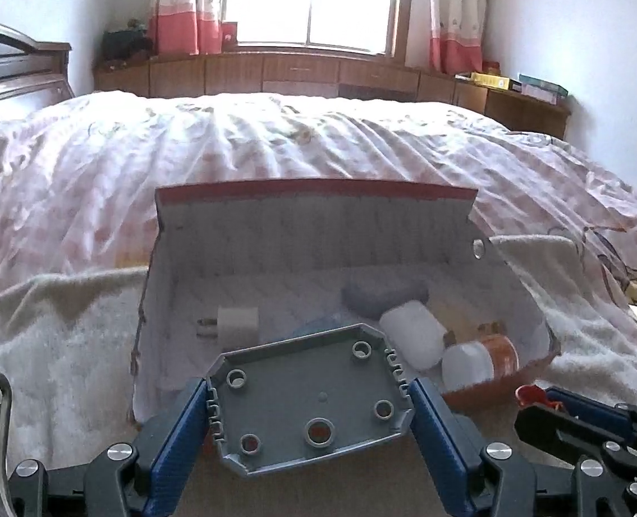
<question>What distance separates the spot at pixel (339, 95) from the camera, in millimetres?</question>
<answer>Depth: 2239 mm.</answer>
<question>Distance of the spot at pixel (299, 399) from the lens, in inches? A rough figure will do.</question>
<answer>4 in.</answer>
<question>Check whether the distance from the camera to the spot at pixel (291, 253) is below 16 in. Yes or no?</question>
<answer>yes</answer>
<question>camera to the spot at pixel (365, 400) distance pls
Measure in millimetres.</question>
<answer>Estimated at 109 mm.</answer>
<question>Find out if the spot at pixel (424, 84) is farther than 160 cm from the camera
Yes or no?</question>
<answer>yes</answer>
